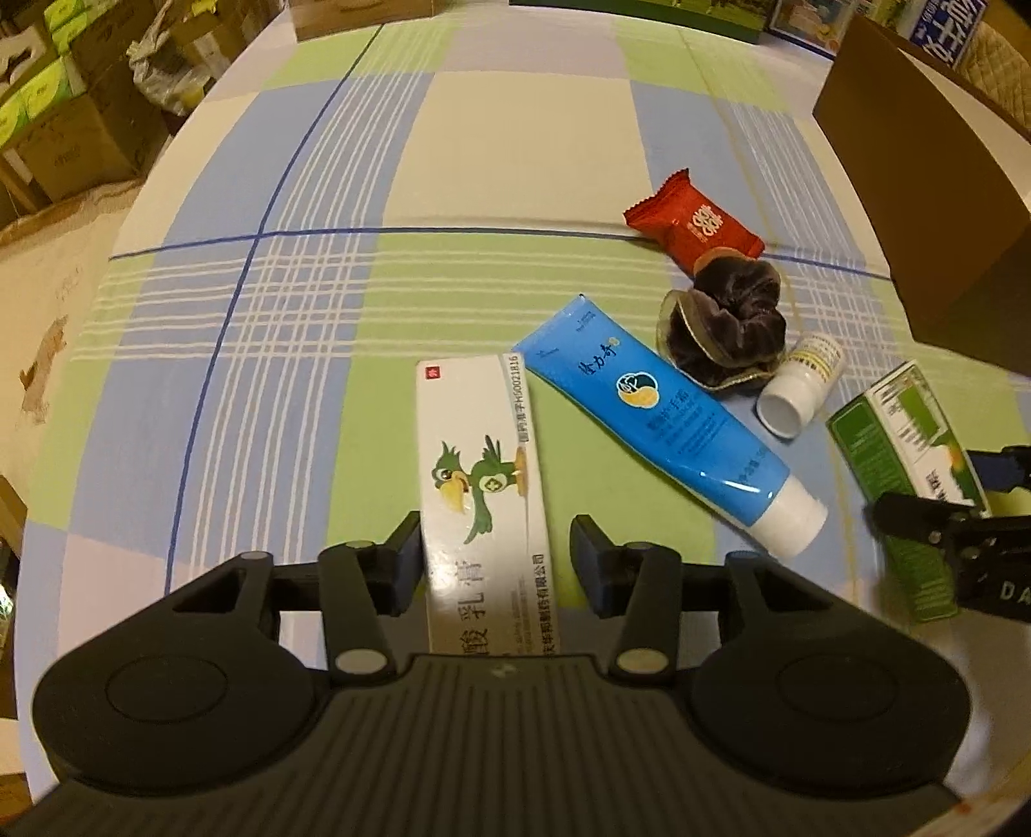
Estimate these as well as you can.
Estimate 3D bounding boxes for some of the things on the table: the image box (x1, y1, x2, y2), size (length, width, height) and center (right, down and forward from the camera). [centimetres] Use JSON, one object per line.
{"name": "white pill bottle", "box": [756, 334, 845, 439], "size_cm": [5.0, 2.5, 2.7], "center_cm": [12.2, -1.4, 18.5]}
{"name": "brown velvet scrunchie", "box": [657, 249, 786, 391], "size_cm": [5.9, 4.8, 3.5], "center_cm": [8.7, -4.0, 18.9]}
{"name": "blue tube", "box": [516, 296, 797, 527], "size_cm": [11.5, 4.0, 2.7], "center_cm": [5.4, -0.6, 17.9]}

